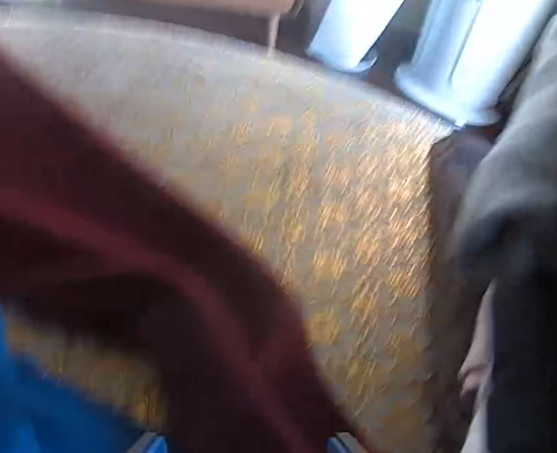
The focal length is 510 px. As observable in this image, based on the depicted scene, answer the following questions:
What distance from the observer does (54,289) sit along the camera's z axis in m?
0.22

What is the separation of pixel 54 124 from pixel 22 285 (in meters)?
0.13

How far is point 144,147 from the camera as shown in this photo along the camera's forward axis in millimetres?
324

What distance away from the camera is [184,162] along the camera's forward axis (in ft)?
1.05

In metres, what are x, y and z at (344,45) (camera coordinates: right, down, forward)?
(0.209, -0.579, 1.521)

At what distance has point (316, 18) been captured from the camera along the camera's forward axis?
147.6 cm

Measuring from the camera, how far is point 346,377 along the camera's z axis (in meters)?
0.23

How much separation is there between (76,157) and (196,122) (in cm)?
9.4

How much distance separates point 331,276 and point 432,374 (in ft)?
0.25

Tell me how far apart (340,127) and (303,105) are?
0.04 meters

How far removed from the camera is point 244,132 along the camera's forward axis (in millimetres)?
355

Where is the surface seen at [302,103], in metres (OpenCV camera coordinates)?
(0.020, -0.100, 0.402)

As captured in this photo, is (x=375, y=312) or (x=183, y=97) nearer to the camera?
(x=375, y=312)

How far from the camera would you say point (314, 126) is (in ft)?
1.25

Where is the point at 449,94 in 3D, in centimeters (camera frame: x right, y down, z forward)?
(53.1, -43.0, 149.6)

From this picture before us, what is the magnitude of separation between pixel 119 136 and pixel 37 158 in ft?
0.20

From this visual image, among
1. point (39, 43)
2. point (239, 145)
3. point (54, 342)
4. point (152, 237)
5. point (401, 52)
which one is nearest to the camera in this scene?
point (54, 342)

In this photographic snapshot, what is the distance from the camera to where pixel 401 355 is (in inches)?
9.69

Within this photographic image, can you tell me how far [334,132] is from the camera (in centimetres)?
37.9

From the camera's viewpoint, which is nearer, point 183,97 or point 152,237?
point 152,237

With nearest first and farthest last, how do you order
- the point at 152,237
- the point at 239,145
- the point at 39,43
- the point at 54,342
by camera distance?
the point at 54,342 → the point at 152,237 → the point at 239,145 → the point at 39,43

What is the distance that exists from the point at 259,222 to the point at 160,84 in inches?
6.59

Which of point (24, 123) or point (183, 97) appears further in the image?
point (183, 97)
